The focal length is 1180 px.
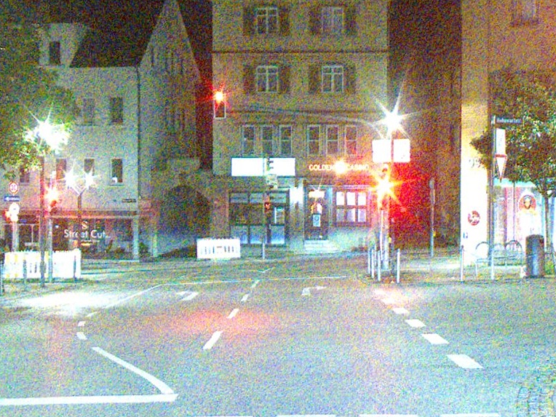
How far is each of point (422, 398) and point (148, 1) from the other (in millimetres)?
57601

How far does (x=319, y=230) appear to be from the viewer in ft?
212

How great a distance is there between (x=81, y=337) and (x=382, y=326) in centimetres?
488

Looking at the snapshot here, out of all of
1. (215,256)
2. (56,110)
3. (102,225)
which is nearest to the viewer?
(56,110)

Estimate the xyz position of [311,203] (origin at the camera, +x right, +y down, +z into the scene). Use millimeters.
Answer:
(1851, -277, 64735)

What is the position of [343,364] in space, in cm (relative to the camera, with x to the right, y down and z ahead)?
(78, 176, 1387)

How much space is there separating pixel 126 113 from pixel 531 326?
46600mm

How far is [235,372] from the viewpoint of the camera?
13.4 m

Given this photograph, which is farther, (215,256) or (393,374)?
(215,256)

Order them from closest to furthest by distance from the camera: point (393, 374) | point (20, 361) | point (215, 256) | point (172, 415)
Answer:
point (172, 415) → point (393, 374) → point (20, 361) → point (215, 256)

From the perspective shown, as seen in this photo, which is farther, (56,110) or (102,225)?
(102,225)

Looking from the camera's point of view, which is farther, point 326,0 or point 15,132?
point 326,0

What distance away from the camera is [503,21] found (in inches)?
1635

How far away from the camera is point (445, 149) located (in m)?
69.0

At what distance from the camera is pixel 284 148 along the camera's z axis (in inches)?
2510

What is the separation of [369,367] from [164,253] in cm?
5296

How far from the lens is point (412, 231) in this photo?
235 ft

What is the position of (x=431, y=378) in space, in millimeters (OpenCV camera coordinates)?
(1631, 1727, 12406)

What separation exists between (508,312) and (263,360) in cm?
780

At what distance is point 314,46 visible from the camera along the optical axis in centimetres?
6323

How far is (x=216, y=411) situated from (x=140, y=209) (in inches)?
2071

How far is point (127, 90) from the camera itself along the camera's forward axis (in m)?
62.4

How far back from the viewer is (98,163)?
206ft
